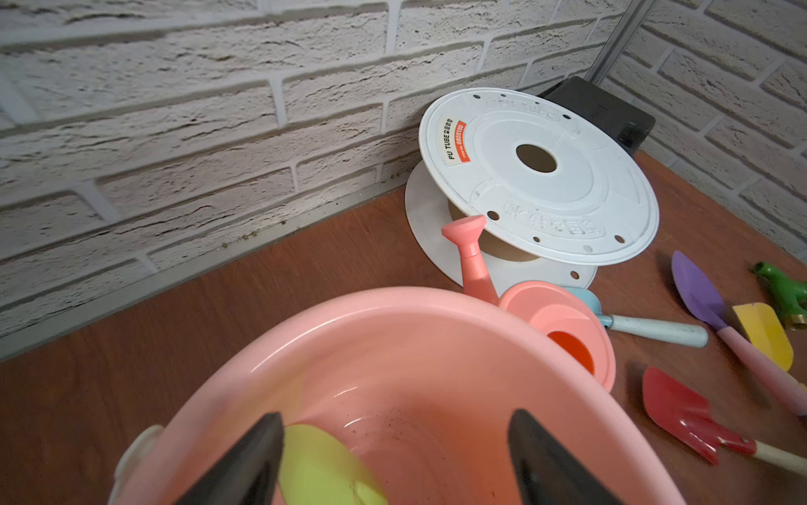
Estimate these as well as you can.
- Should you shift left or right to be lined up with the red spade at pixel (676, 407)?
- Right
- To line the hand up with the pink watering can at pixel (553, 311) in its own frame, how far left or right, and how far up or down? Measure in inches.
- 5 inches right, 2 inches down
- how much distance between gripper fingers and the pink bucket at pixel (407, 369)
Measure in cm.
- 8 centimeters
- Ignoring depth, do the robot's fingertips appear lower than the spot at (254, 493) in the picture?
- No
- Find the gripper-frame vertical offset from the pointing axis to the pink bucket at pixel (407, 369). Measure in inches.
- 2 inches down
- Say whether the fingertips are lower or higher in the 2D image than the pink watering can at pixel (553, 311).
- Lower
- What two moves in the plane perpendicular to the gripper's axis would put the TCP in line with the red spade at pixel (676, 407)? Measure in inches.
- 13 inches right, 8 inches down
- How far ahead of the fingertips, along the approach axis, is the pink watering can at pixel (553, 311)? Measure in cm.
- 12 centimeters
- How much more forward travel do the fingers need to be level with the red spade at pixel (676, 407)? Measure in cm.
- 15 centimeters
